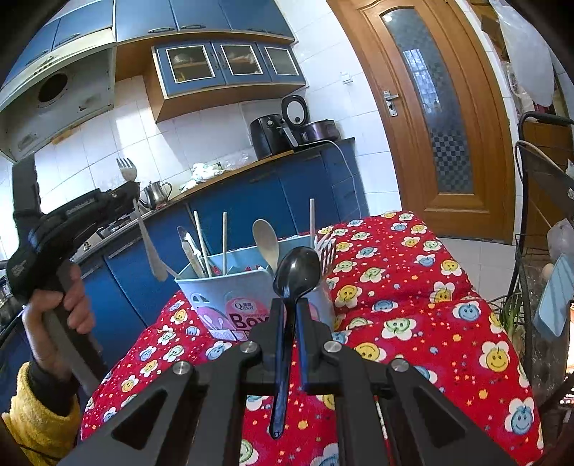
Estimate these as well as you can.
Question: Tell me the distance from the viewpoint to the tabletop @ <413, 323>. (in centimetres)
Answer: 20.4 centimetres.

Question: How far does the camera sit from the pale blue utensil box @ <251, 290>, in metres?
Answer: 0.234 metres.

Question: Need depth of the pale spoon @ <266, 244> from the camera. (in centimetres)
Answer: 26.7 centimetres.

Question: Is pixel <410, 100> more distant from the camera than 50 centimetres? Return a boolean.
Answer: True

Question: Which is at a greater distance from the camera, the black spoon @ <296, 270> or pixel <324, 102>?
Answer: Pixel <324, 102>.

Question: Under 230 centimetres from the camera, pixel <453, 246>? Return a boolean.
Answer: True

